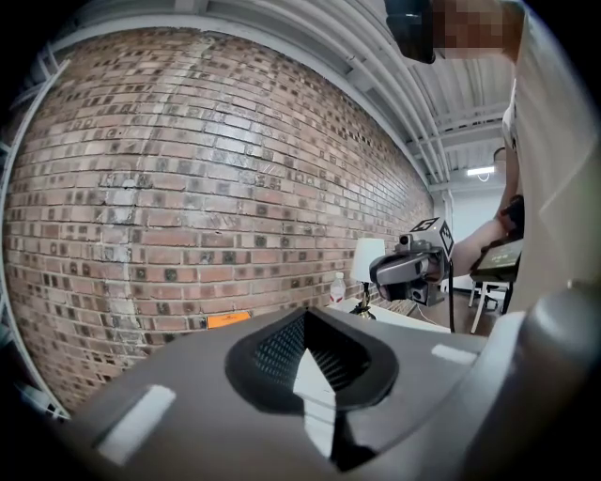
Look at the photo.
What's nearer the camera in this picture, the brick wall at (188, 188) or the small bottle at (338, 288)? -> the brick wall
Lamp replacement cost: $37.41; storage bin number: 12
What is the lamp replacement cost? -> The lamp replacement cost is $37.41.
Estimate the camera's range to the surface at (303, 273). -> About 631 millimeters from the camera.
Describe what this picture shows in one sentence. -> A fisheye view from a gripper shows a room with a large brick wall, a lamp with a white shade, a bottle, another gripper-like device and part of a person whose face is blurred out.
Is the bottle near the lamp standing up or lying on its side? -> The bottle is standing upright.
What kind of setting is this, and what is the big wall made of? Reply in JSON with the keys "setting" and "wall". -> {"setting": "indoor room", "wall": "brick"}
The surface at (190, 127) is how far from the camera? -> Estimated at 354 millimeters.
